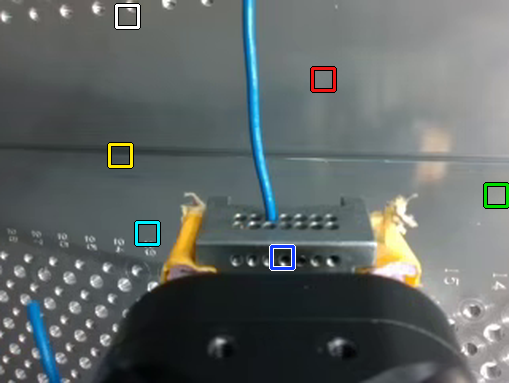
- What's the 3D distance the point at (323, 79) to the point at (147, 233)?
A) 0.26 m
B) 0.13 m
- B
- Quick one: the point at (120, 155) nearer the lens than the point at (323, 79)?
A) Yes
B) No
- B
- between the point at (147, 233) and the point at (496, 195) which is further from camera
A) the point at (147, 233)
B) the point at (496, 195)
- A
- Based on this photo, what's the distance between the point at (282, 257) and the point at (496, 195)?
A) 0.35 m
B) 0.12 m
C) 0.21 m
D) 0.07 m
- B
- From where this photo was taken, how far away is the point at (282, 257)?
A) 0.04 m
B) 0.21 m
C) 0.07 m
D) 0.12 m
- D
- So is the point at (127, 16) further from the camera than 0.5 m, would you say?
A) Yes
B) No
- B
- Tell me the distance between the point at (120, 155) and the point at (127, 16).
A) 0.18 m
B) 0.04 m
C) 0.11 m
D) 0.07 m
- D
